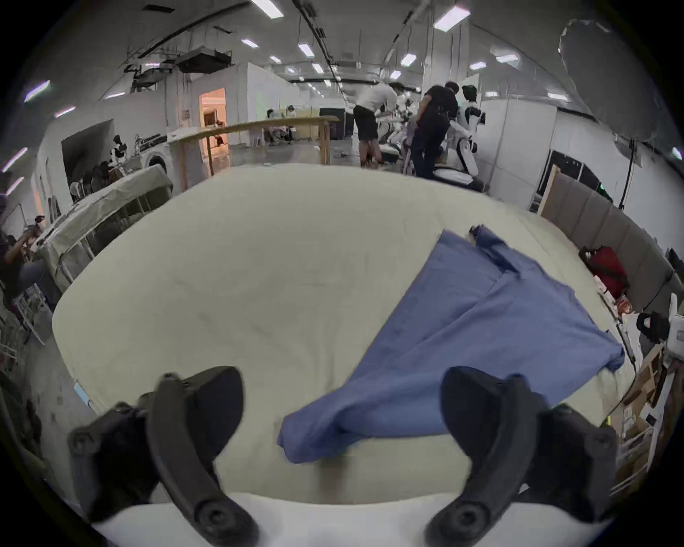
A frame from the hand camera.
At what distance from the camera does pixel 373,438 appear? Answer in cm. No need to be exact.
14 centimeters from the camera.
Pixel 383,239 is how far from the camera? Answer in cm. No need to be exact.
That's 39 centimeters.
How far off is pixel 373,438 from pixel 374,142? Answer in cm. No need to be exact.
Just about 331 centimeters.
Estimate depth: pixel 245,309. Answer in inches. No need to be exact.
Looks like 9 inches.
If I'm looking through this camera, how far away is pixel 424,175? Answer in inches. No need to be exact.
Somewhere near 88 inches.
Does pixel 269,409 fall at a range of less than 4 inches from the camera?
No
